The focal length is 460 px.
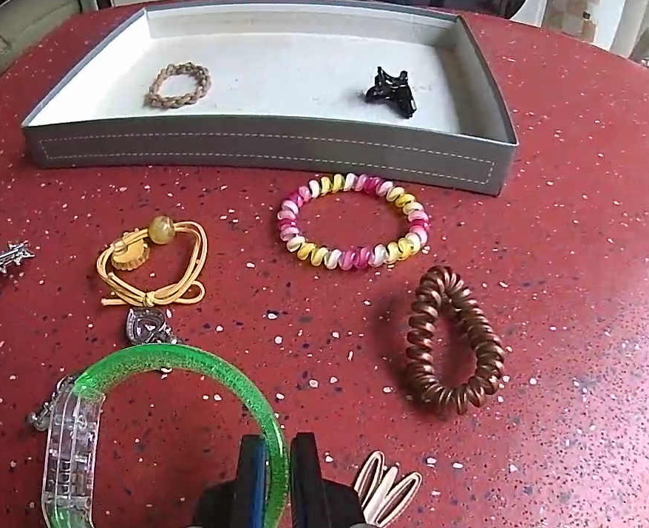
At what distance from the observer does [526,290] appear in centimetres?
20.4

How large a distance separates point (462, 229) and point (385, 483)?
0.438 feet

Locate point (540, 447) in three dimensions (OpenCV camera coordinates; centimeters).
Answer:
(8.8, 6.9, 15.6)

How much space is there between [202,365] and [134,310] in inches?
2.76

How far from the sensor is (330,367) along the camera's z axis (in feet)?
0.57

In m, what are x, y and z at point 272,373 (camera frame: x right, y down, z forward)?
(-0.020, 0.043, 0.173)

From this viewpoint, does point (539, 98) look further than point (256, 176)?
Yes

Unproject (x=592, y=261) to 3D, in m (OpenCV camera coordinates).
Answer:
(0.148, -0.007, 0.220)

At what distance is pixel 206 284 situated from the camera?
0.654ft

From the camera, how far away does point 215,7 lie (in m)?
0.36

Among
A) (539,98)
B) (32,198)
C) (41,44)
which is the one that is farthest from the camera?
(41,44)

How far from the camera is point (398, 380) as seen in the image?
17.3 cm

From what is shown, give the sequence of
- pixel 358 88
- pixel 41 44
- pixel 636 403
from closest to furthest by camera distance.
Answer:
pixel 636 403 → pixel 358 88 → pixel 41 44

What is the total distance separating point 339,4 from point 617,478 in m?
0.39

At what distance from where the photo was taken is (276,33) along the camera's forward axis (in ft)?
1.23

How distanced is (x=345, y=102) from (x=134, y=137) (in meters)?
0.14

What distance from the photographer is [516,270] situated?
0.695 ft

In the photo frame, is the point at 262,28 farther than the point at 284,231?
Yes

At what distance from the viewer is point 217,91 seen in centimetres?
30.2

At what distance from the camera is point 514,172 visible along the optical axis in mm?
262

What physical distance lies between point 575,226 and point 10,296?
0.31 meters

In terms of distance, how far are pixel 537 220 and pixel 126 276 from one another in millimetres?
217

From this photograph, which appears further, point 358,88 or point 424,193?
point 358,88
